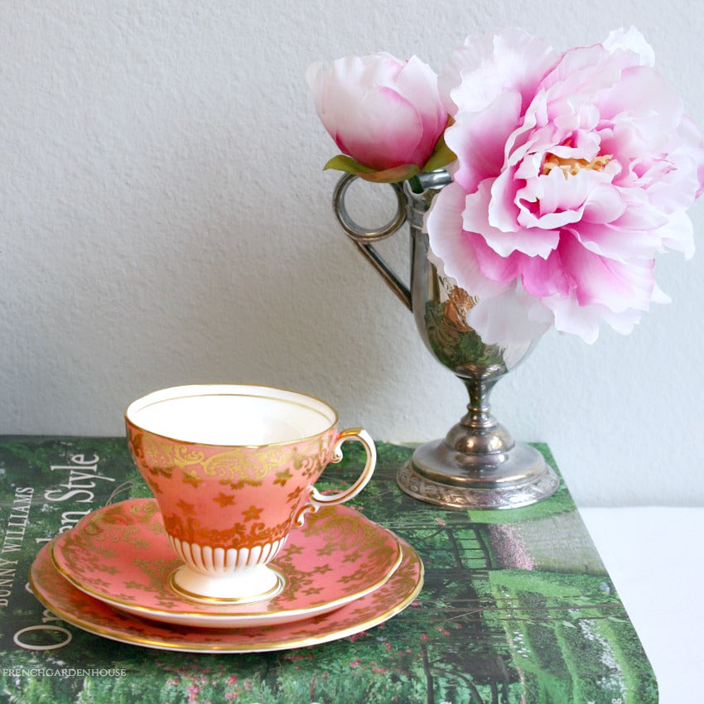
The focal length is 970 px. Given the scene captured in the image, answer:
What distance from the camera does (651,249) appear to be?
0.54 metres

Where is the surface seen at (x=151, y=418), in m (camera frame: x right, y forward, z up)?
(-0.11, 0.52, -0.04)

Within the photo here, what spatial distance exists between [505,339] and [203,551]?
22 cm

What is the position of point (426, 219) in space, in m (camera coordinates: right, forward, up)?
(0.04, 0.55, 0.08)

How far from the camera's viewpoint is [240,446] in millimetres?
462

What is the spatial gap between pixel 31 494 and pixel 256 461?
0.87 feet

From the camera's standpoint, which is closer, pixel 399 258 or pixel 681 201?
pixel 681 201

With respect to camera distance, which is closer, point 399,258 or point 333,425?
point 333,425

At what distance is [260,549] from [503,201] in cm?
22

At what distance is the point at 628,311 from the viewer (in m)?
0.55

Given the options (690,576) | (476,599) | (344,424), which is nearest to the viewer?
(476,599)

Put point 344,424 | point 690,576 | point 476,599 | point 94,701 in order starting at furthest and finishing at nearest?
point 344,424 → point 690,576 → point 476,599 → point 94,701

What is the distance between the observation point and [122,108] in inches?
29.3

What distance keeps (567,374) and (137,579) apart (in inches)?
16.8

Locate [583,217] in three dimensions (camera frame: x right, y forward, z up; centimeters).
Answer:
(13, 53, 7)

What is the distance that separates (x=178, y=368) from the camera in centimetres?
79

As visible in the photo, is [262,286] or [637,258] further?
[262,286]

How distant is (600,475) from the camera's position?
0.83 meters

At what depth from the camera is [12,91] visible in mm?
739

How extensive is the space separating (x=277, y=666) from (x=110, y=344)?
403 mm

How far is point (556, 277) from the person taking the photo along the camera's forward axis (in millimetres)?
536

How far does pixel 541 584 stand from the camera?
21.8 inches

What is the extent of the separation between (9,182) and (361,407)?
330 millimetres
